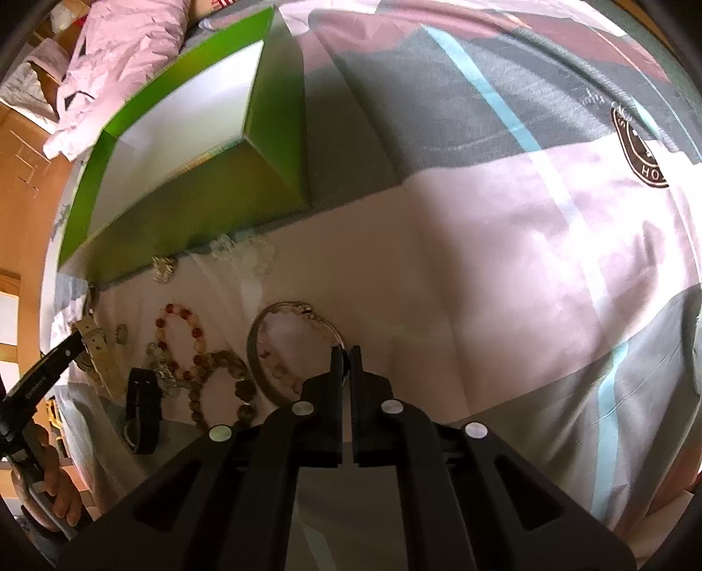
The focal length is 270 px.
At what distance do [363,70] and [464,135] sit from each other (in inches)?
4.33

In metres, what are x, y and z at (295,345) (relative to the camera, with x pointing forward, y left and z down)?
(0.147, 0.029, 0.033)

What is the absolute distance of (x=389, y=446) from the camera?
0.066 meters

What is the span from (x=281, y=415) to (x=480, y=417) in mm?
100

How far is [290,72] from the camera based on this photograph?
0.154 m

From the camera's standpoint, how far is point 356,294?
0.144 meters

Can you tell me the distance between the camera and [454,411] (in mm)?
118

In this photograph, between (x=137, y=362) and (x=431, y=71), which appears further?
(x=137, y=362)

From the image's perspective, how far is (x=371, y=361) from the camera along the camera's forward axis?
135 mm

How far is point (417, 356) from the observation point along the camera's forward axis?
12.9 cm

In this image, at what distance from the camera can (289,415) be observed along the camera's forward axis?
7.4 cm

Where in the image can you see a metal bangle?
(280, 346)

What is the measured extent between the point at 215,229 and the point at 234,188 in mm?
51

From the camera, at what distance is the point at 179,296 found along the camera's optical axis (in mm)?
179

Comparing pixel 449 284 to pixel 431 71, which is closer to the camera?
pixel 449 284

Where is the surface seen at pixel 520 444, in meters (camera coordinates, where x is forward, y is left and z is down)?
(0.103, -0.092, 0.084)

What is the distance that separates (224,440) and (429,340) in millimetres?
103

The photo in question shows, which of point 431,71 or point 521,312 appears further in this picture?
point 431,71

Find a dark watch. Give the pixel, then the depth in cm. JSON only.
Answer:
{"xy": [143, 407], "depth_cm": 14.1}
